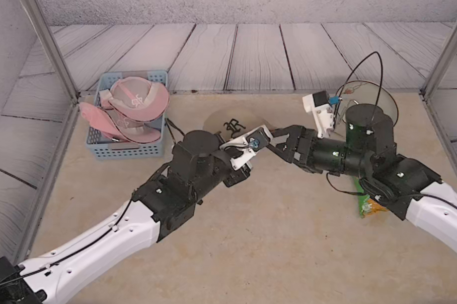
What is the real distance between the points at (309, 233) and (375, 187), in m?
0.411
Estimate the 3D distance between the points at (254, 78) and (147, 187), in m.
0.720
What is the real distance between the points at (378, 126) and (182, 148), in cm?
29.1
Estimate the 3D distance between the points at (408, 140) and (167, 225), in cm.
84.5
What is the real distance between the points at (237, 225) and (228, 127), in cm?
26.9
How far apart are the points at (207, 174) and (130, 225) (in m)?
0.143
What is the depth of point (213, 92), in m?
1.266
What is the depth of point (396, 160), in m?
0.597
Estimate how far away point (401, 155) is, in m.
0.599
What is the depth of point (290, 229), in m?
0.928
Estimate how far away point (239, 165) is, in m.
0.674
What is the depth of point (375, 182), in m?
0.562
